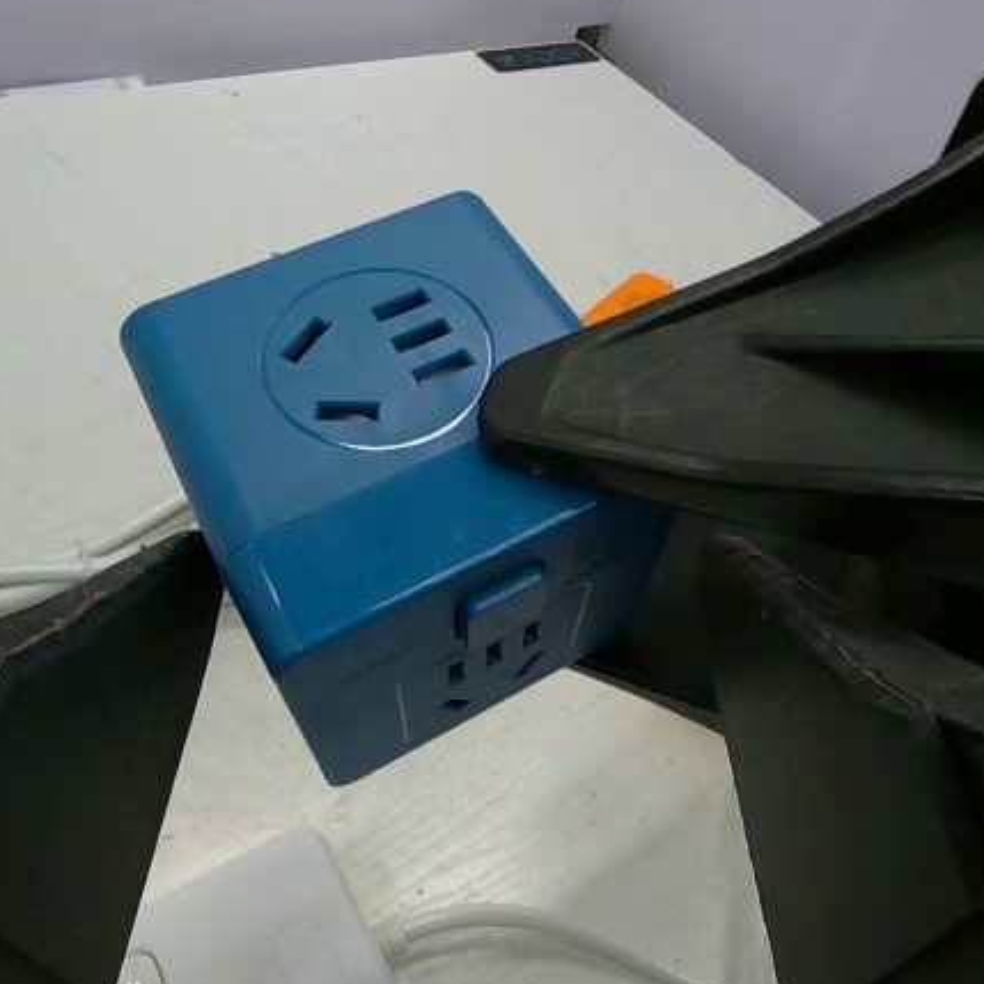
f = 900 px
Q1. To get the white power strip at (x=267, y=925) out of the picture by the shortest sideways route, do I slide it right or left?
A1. left

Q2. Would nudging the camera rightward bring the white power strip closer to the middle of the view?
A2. no

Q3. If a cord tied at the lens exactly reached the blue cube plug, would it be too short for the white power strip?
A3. yes

